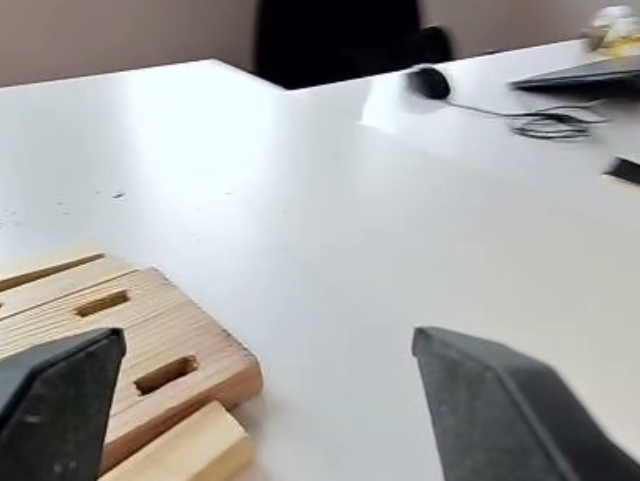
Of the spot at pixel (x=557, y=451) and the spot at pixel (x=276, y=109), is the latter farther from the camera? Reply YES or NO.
YES
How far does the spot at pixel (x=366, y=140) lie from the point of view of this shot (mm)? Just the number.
691
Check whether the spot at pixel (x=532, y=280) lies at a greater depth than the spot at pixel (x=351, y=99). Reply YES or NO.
NO
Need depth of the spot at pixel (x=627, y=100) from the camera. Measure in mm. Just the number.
889
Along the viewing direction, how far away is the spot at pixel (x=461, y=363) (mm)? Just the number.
83
